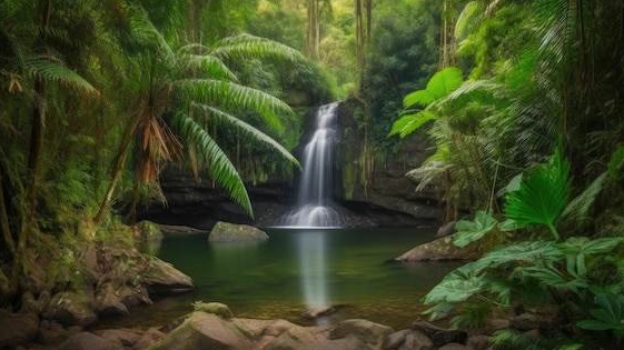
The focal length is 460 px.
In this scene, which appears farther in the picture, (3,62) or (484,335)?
(3,62)

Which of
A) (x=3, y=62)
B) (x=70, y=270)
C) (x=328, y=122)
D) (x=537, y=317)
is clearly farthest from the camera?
(x=328, y=122)

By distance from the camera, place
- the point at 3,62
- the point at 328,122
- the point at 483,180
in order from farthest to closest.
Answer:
the point at 328,122, the point at 483,180, the point at 3,62

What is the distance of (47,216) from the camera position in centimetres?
573

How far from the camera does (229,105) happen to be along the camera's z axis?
7831 mm

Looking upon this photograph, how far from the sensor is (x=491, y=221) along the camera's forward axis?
3.48m

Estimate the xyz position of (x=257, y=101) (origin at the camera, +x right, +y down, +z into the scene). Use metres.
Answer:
(-0.84, -1.13, 7.11)

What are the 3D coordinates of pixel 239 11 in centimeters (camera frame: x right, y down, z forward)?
(-265, -599, 1683)

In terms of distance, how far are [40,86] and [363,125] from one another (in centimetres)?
1527

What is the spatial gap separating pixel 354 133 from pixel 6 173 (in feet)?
51.7

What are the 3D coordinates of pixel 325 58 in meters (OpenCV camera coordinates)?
(0.90, -7.88, 31.19)

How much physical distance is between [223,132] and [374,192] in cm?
650

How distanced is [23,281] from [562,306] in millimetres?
5065

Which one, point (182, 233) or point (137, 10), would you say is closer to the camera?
point (137, 10)

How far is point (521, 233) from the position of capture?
17.1 ft

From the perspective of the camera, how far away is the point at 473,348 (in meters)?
3.44

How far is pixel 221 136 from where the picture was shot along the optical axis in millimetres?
17814

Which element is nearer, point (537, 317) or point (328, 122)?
point (537, 317)

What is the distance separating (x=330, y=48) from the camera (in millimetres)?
31310

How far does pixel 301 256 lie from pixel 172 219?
11.2m

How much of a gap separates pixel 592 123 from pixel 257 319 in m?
3.71

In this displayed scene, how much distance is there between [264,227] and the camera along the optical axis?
19206 millimetres

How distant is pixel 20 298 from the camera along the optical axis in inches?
190
